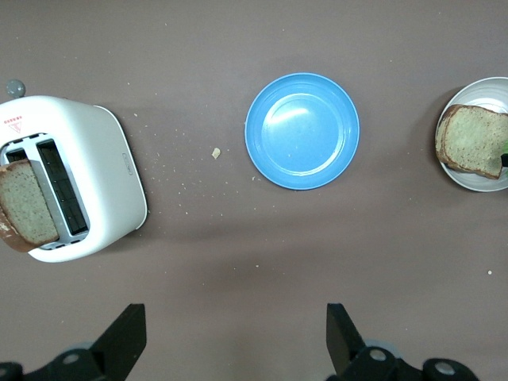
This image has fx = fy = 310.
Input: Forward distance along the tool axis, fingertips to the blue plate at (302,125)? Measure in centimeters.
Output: 39.1
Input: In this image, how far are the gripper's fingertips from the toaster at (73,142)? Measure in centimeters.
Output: 34.9
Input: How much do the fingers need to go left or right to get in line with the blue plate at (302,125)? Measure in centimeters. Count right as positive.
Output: 9.1
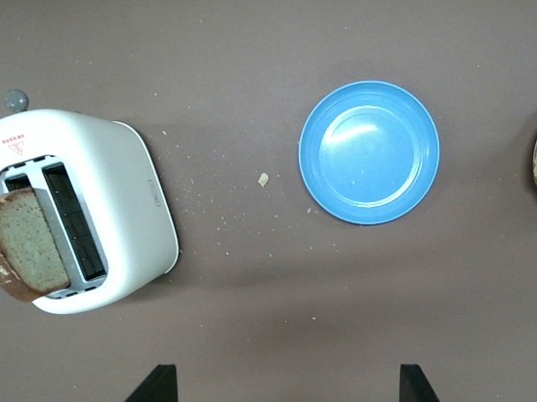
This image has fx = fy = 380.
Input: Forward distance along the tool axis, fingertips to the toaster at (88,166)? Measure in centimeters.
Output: 24.3
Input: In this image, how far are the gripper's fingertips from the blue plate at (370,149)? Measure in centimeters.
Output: 42.7
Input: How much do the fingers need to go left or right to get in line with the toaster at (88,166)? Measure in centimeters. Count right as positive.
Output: -22.8
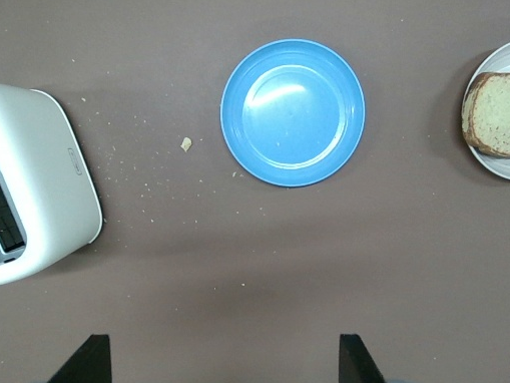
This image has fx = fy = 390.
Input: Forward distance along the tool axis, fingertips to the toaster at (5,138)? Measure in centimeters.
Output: 24.7
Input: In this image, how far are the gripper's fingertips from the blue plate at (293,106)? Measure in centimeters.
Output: 42.7
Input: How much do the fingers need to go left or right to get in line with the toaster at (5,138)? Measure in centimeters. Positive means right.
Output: -24.6
